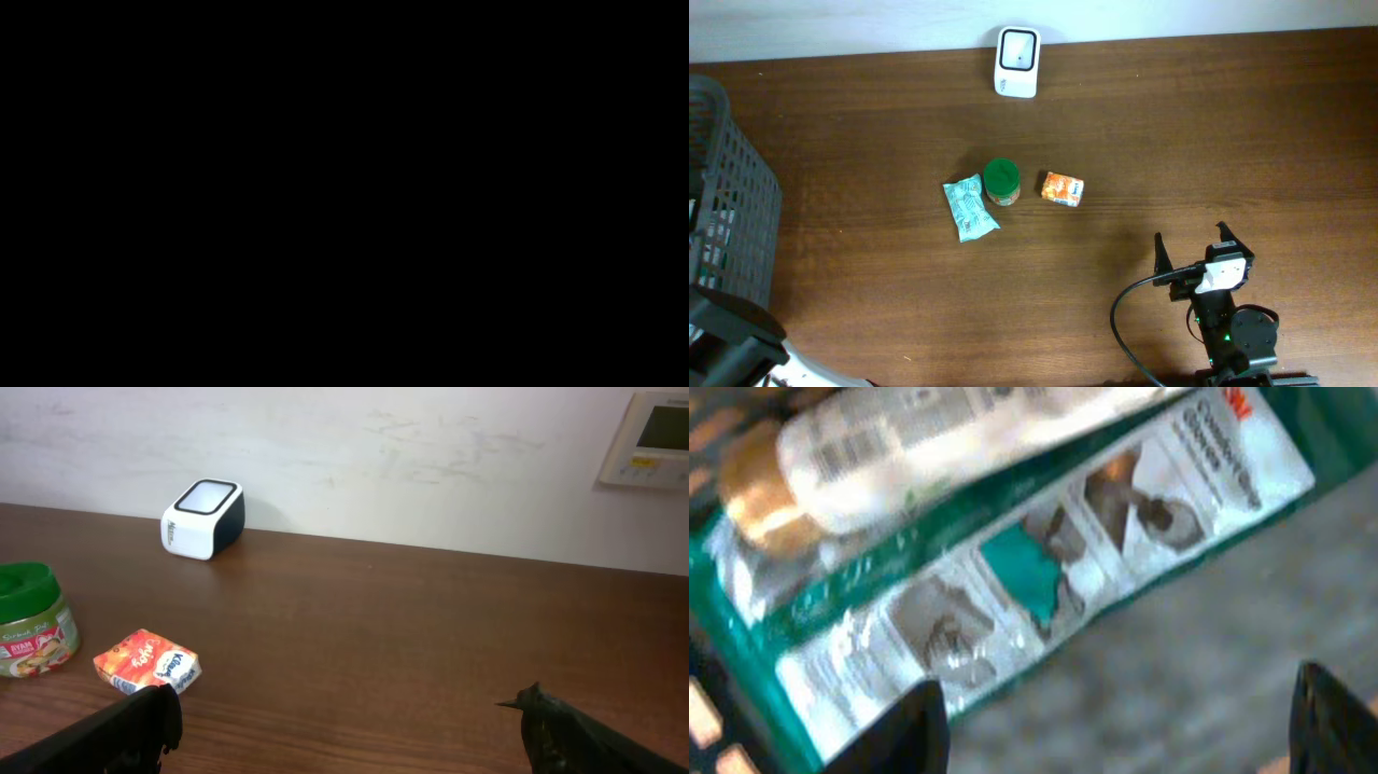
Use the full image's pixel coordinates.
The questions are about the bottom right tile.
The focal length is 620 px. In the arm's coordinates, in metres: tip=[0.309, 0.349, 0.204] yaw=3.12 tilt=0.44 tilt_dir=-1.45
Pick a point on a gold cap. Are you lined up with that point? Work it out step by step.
Gold cap: pixel (766, 492)
Where the gripper would land: (1128, 565)
Gap right in the image ≈ -0.133 m
Gap up in the image ≈ 0.029 m
Image right, in the arm's axes = (cos(yaw), sin(yaw)) = (cos(3.12), sin(3.12)) = (-1.000, 0.022)
Image up, in the arm's axes = (-sin(yaw), cos(yaw)) = (-0.022, -1.000)
Move = gap right * image right + gap up * image up = -0.133 * (-1.000, 0.022) + 0.029 * (-0.022, -1.000) = (0.132, -0.032) m
Goal = tip + move = (0.309, 0.349) + (0.132, -0.032) = (0.441, 0.317) m
Distance to move = sqrt(0.132^2 + (-0.032)^2) = 0.136 m
Lined up (within 0.02 m)? 0.136 >= 0.02, so no
